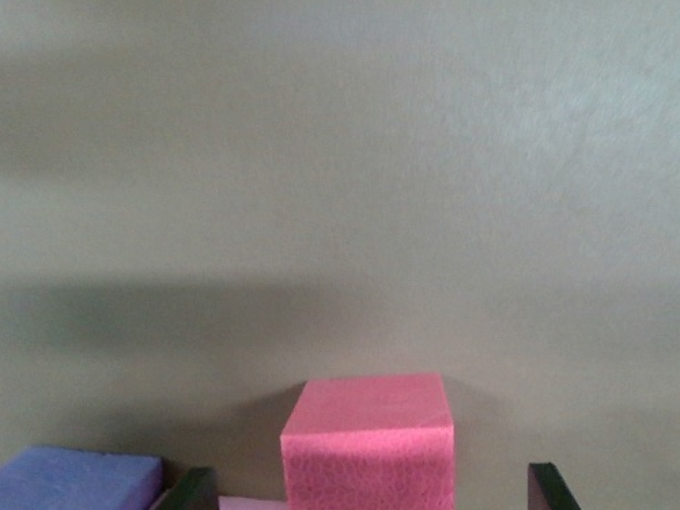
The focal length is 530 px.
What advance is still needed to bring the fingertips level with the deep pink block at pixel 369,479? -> ~0.4 inches
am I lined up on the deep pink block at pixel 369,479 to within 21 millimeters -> yes
